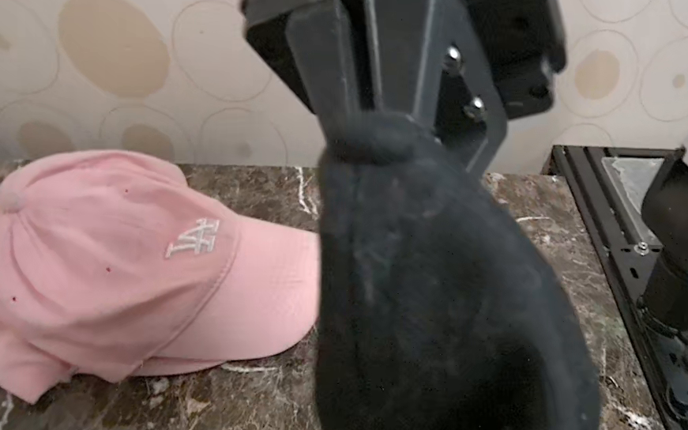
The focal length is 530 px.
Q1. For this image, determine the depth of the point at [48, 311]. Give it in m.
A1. Depth: 0.417 m.

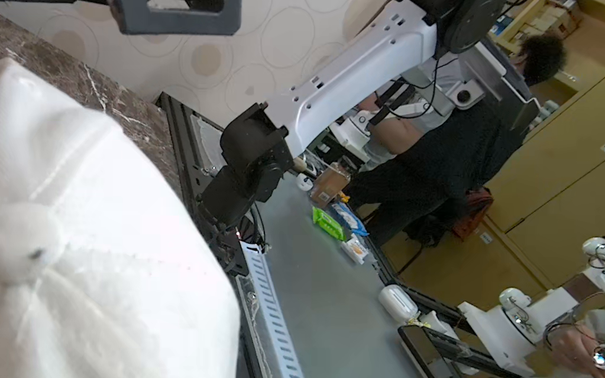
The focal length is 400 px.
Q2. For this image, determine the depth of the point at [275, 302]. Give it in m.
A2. Depth: 0.524 m.

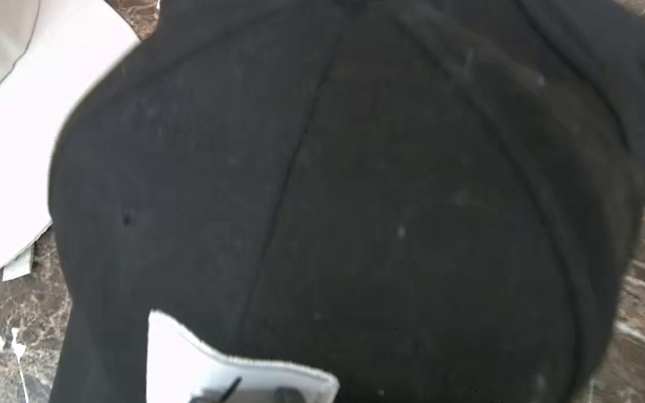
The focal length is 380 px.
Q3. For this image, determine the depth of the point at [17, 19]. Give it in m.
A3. Depth: 0.174 m.

